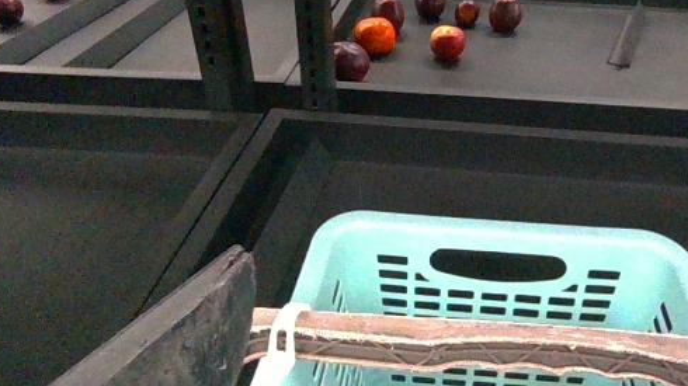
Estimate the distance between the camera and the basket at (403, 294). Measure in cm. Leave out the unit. 47.8
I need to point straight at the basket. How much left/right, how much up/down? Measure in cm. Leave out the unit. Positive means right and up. (-3.0, -28.0)
